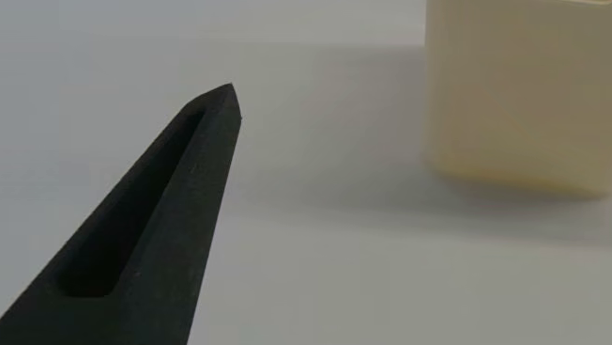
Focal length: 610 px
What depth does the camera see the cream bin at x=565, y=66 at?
Maybe 21.0 cm.
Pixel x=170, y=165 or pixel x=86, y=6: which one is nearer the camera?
Looks like pixel x=170, y=165.
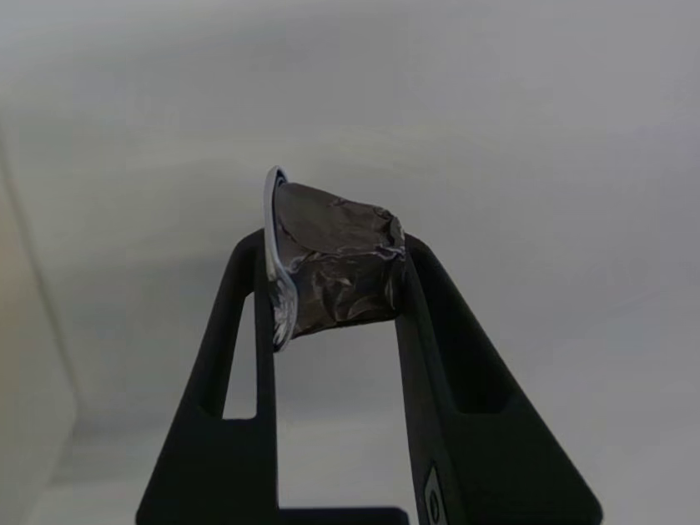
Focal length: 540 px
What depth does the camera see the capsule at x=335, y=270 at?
Maybe 10.1 cm.
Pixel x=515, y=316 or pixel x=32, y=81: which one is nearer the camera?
Looks like pixel x=32, y=81.
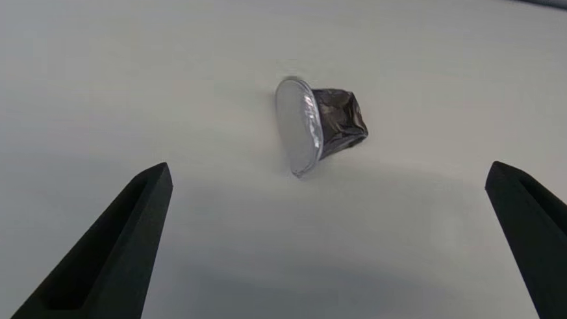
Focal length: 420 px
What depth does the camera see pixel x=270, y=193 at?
Maybe 17.4 cm.
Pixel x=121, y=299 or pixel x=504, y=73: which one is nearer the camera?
Looks like pixel x=121, y=299.
